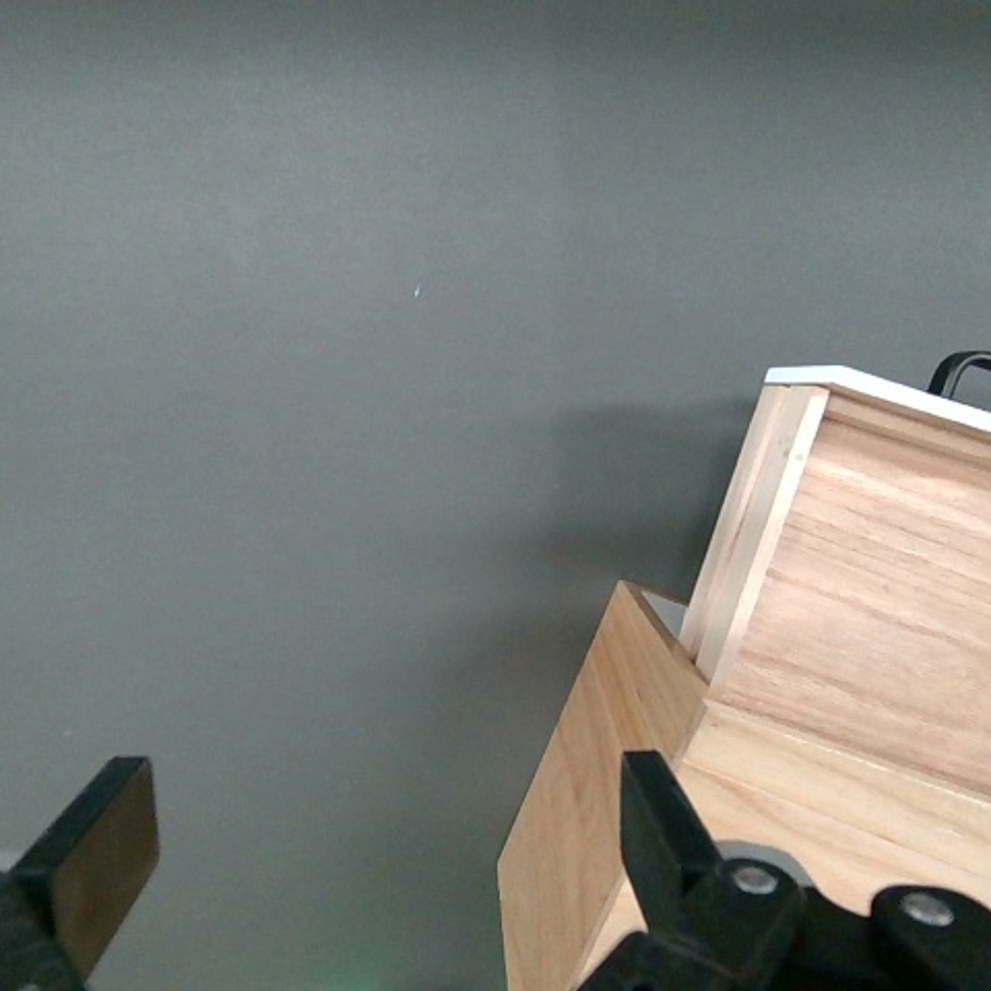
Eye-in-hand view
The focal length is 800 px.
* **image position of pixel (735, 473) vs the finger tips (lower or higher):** higher
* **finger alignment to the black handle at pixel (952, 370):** 28.3 cm right, 11.1 cm up
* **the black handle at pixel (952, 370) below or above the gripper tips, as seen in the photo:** above
